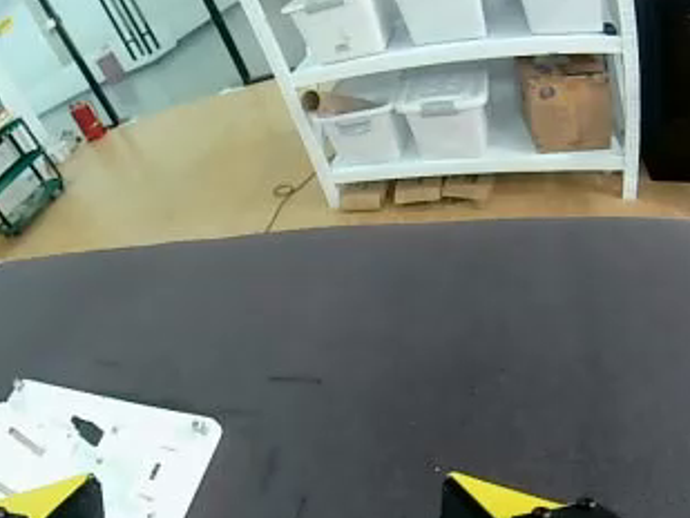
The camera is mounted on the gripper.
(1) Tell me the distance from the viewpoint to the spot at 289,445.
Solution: 30.9 cm
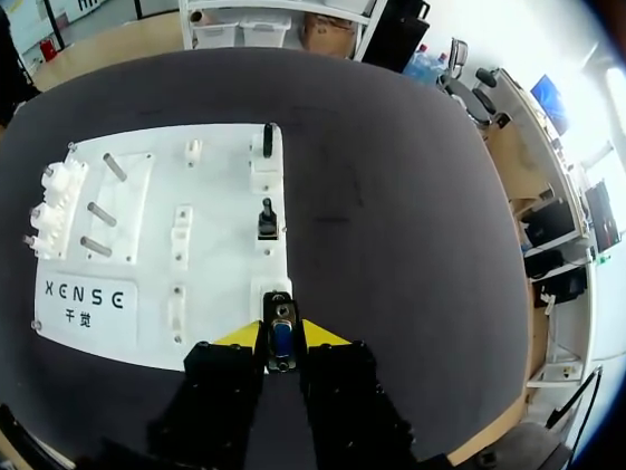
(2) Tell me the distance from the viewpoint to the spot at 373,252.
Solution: 23.7 cm
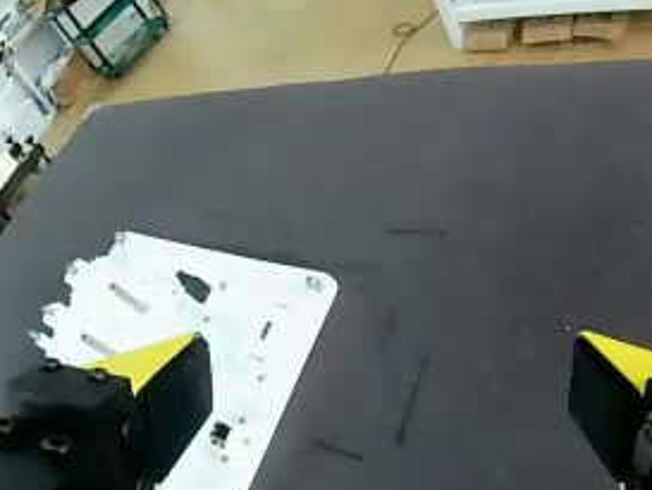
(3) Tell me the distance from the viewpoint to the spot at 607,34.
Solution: 121.7 cm
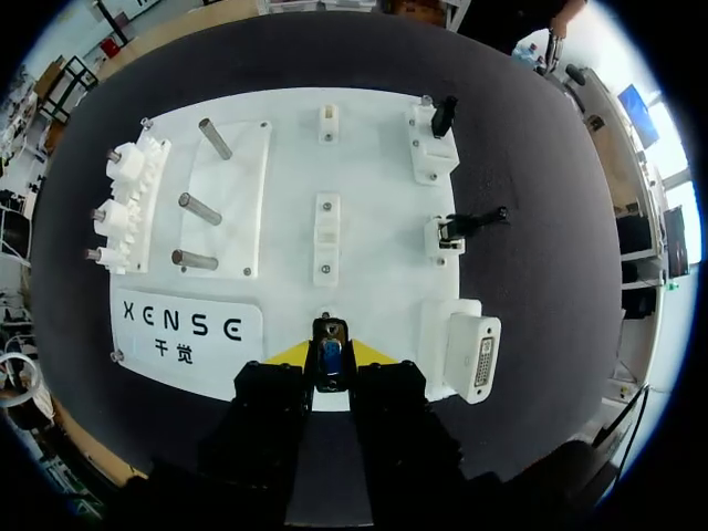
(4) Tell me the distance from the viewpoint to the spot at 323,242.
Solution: 14.6 cm
